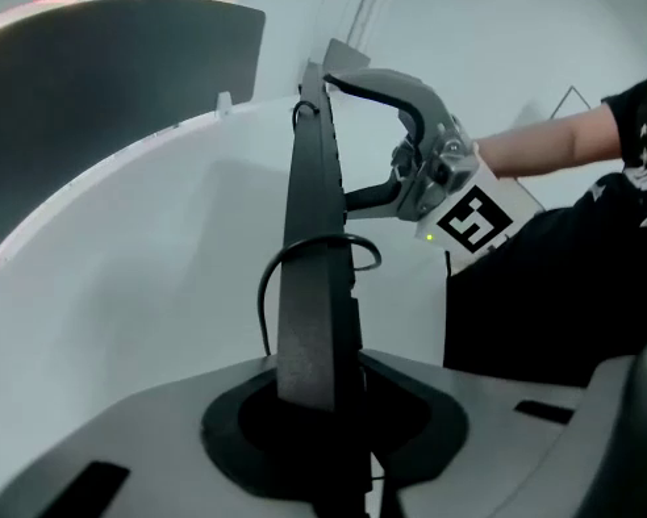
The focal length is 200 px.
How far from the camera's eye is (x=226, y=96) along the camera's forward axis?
0.359m

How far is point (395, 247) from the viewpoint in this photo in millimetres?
289

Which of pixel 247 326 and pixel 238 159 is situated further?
pixel 238 159

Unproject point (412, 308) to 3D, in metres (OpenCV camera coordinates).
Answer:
(0.112, 0.063, 0.234)

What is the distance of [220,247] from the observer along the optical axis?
0.200 metres

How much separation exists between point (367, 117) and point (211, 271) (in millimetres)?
863

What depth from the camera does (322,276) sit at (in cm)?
9.1

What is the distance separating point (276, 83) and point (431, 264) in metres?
0.777

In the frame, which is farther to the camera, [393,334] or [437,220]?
[393,334]

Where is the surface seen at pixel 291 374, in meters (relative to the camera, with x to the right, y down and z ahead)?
(-0.013, 0.047, 0.074)

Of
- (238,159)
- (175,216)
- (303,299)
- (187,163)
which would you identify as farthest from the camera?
(238,159)

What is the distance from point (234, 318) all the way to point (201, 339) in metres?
0.034

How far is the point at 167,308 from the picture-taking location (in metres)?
0.151

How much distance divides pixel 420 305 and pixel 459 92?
1527mm

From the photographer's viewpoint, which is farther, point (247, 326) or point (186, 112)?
point (186, 112)

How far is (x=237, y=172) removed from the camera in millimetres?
281

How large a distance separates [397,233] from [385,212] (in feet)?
0.374

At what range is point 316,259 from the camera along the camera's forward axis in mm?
95

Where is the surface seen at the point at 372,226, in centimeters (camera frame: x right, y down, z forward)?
(7.7, -5.0, 30.0)

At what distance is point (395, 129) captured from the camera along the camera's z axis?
74.5 centimetres

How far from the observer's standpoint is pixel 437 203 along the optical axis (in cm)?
16.8

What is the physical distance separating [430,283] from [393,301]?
83 mm

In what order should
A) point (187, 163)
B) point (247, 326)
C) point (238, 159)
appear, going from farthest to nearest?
1. point (238, 159)
2. point (187, 163)
3. point (247, 326)
